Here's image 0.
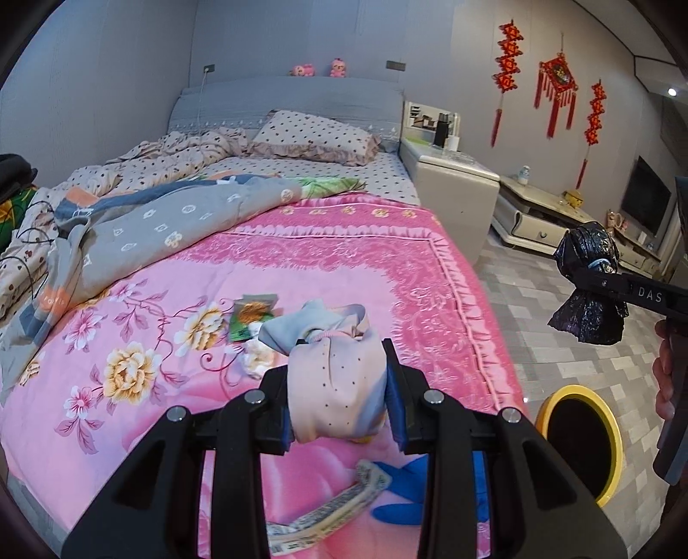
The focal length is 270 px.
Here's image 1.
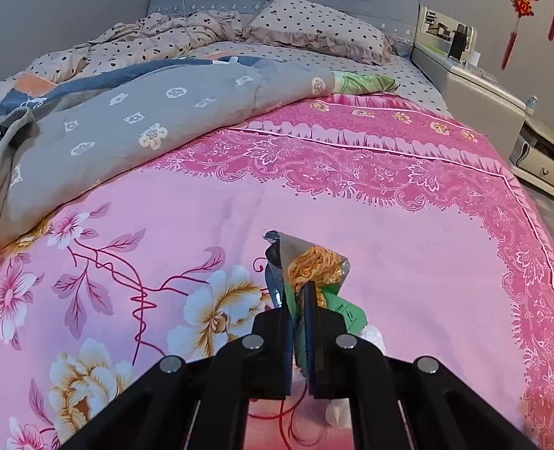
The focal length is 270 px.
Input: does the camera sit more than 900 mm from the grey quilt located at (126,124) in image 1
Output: No
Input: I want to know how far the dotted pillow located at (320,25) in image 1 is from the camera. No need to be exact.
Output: Looks like 1079 mm.
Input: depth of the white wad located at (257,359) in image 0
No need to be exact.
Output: About 309 mm from the camera.
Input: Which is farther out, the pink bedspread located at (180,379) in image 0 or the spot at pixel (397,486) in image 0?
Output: The pink bedspread located at (180,379) in image 0 sits farther back.
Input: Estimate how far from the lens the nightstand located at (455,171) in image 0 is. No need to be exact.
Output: About 1114 mm from the camera.
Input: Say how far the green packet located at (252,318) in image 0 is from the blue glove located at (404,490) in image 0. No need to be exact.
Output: My estimate is 297 mm.
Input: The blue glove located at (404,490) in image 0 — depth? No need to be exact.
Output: The blue glove located at (404,490) in image 0 sits about 189 mm away.
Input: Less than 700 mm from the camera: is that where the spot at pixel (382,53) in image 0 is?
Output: No
